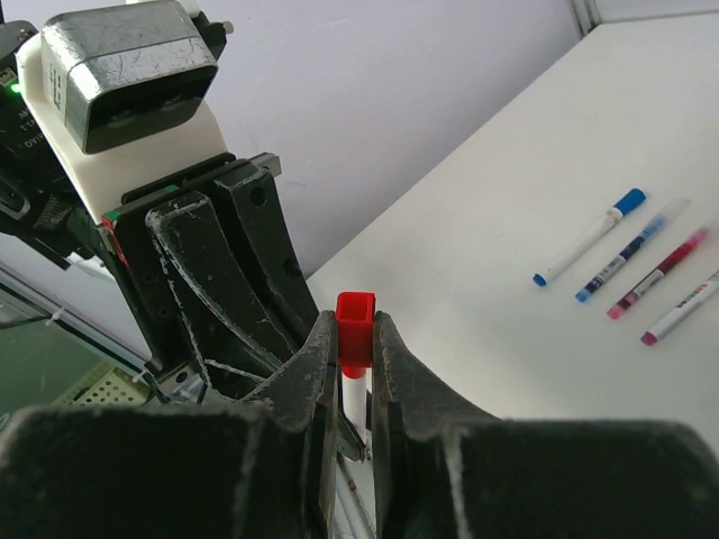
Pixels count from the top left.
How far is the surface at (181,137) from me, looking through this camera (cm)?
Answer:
17.0 cm.
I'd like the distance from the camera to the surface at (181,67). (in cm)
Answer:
12.9 cm.
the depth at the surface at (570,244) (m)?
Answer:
0.461 m.
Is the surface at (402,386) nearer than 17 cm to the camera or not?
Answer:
Yes.
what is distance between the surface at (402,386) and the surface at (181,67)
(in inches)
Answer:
4.4 in.
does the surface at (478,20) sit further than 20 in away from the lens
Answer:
Yes.
